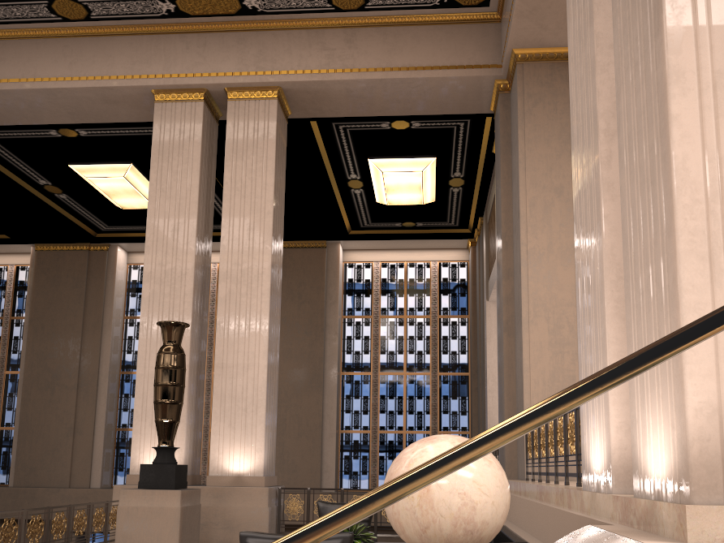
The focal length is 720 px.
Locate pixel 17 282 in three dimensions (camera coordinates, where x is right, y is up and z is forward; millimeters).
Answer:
(-8460, -277, 17792)

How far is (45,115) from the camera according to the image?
11100mm

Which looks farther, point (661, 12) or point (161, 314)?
point (161, 314)

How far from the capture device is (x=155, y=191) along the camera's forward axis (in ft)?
32.7

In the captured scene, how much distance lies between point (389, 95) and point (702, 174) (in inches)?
315

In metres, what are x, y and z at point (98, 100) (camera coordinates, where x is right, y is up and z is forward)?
(-3.76, 2.42, 10.63)

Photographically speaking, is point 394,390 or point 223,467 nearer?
point 223,467

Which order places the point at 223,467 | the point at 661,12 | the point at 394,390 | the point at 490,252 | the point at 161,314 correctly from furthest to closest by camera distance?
1. the point at 394,390
2. the point at 490,252
3. the point at 161,314
4. the point at 223,467
5. the point at 661,12

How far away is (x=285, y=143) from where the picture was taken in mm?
10622

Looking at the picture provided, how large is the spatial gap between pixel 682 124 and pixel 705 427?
3.63 ft

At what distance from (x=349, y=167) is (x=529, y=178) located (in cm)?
492

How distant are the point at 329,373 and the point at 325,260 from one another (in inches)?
102

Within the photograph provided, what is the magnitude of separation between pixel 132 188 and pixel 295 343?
4.83m

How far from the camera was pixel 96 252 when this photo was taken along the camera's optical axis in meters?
17.1

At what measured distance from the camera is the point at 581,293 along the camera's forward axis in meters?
4.14

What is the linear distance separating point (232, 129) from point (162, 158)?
40.9 inches

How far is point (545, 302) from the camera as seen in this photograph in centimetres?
832

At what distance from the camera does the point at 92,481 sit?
51.5 feet

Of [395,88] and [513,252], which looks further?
[395,88]

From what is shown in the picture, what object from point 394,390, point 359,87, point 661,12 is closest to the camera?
point 661,12

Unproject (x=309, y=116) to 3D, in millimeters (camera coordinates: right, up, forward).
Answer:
(-773, 2278, 10950)

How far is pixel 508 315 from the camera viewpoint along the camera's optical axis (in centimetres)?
903

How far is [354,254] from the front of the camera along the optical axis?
17.1 meters
